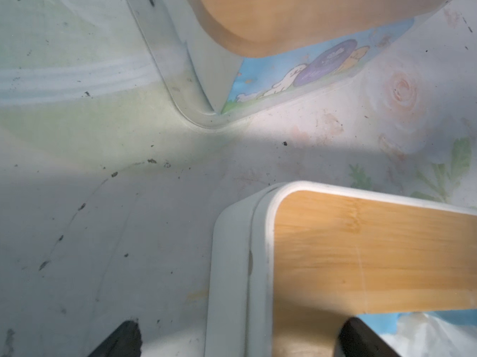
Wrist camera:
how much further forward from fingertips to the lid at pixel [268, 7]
About 1.9 in
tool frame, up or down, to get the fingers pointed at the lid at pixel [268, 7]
Up
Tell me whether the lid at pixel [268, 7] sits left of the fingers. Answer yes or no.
No
